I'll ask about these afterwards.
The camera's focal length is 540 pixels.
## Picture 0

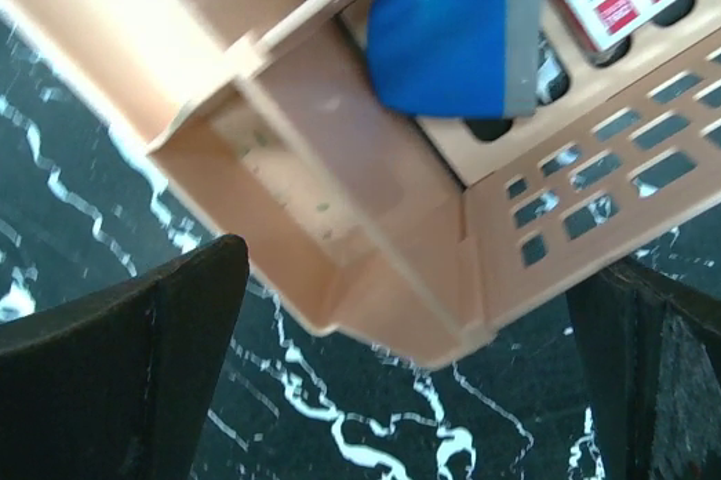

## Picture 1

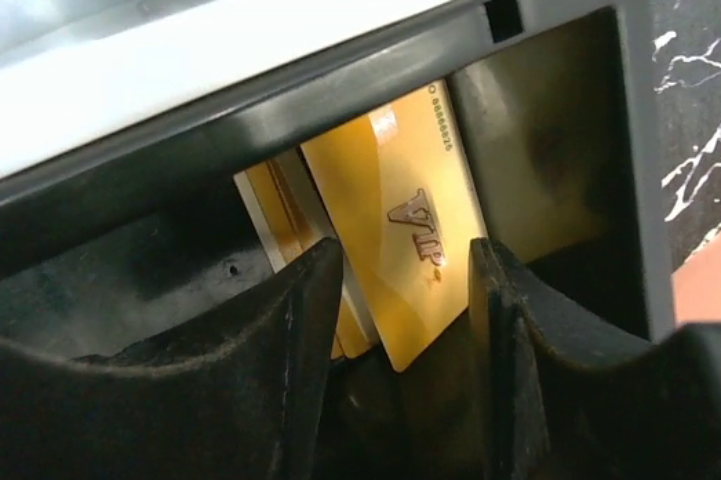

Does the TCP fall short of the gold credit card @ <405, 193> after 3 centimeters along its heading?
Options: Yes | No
No

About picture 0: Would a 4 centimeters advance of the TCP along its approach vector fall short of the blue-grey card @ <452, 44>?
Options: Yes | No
Yes

